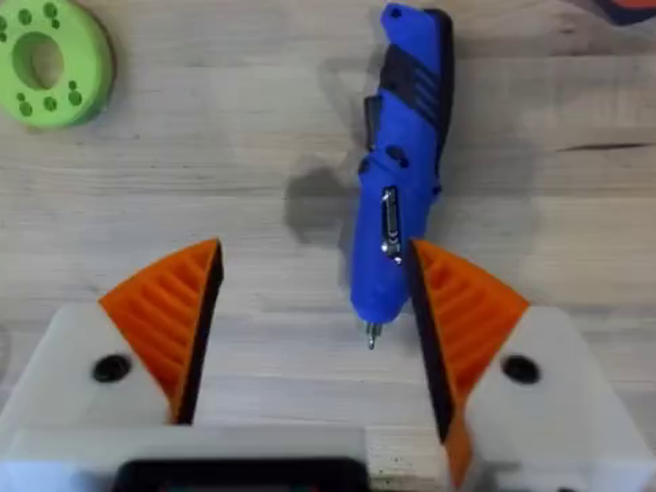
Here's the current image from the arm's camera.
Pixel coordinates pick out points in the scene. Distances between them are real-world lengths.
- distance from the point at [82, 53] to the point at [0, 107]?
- 90 mm
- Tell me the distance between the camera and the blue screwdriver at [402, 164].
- 313 mm
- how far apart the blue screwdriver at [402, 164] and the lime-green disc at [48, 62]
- 262 mm
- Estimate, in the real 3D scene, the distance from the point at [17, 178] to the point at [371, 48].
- 282 mm
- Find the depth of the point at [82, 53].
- 327 mm
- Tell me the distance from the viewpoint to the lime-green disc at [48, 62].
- 349 mm
